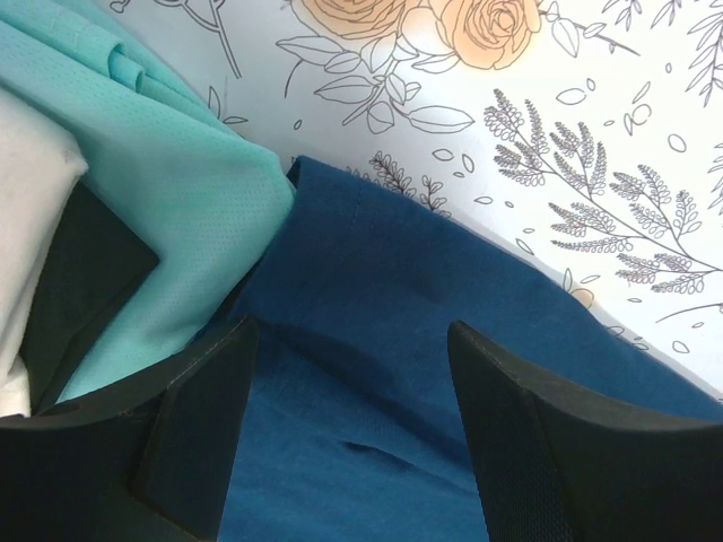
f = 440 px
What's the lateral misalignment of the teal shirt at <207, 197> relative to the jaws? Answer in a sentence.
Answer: The lateral move that lines the hand up with the teal shirt at <207, 197> is 4.0 centimetres left.
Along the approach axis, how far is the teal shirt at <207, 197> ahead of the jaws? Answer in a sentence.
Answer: Only counting the approach direction, the teal shirt at <207, 197> is forward of the fingertip plane by 1.6 centimetres.
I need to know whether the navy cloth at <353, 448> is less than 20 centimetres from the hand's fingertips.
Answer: yes
